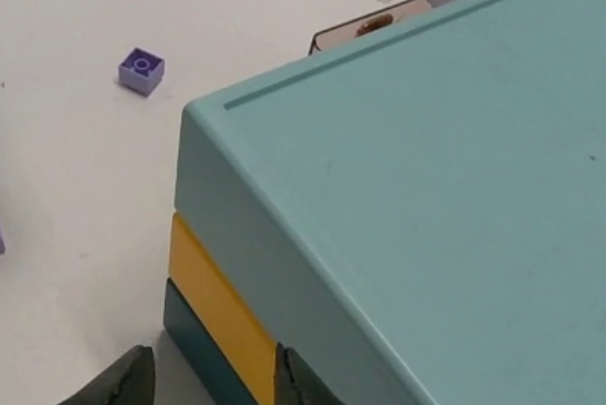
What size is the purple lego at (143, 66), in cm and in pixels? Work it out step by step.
True span ≈ 3.8 cm
Endpoints: (133, 88), (150, 53)
Span in pixels = √((150 − 133)² + (88 − 53)²) = 39 px
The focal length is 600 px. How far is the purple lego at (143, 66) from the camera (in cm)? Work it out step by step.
Distance from the camera = focal length × true span ÷ span in pixels = 600 × 3.8 ÷ 39 = 58.5 cm
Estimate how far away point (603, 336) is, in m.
0.239
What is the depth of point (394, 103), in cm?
28.4
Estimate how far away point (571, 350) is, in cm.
23.4
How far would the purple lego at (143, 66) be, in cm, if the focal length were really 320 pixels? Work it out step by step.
Distance from the camera = focal length × true span ÷ span in pixels = 320 × 3.8 ÷ 39 = 31.2 cm
